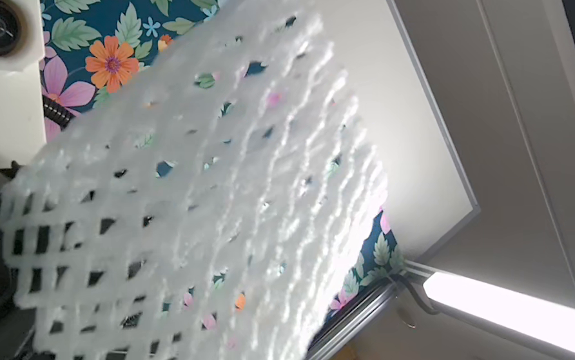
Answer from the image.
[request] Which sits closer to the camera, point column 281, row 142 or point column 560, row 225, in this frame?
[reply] Point column 281, row 142.
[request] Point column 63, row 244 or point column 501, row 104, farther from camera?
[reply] Point column 501, row 104.
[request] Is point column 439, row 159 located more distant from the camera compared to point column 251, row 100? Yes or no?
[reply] Yes.
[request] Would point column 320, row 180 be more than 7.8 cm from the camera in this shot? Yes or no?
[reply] Yes.
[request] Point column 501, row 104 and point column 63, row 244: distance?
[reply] 215.0 cm.
